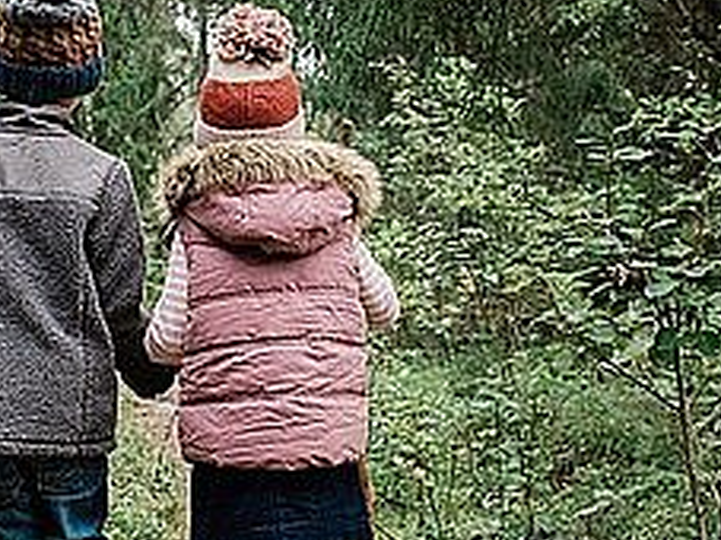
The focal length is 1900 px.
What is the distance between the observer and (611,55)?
63.2 feet

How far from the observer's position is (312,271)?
546 cm

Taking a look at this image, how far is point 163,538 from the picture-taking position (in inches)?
451

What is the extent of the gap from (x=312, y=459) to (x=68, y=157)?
111cm

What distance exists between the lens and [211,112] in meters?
5.54

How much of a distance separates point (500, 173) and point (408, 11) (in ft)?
5.01

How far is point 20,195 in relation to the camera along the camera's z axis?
5353 millimetres

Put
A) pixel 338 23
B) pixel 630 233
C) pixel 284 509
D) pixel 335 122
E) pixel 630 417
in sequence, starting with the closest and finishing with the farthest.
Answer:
pixel 284 509
pixel 630 233
pixel 630 417
pixel 338 23
pixel 335 122

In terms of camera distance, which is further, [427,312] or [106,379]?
[427,312]

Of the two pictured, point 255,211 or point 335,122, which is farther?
point 335,122

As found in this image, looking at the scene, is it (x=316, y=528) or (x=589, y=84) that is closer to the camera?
(x=316, y=528)

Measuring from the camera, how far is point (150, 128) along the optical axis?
29320mm

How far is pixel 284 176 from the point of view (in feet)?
17.8

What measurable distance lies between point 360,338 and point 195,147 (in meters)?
0.74

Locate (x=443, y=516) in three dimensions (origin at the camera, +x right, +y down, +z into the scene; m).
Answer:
(0.46, 1.40, 10.96)

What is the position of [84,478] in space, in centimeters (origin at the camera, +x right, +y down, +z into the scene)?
(-79, 60, 541)

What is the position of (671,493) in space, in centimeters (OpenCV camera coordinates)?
(170, 123, 1068)

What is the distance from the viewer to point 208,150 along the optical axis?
5482 millimetres

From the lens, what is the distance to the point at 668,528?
10.1 meters

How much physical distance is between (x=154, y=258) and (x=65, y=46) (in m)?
16.2

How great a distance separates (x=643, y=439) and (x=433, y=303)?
2.30 meters

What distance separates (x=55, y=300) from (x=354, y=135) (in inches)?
704

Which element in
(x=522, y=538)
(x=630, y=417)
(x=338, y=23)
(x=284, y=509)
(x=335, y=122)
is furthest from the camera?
(x=335, y=122)
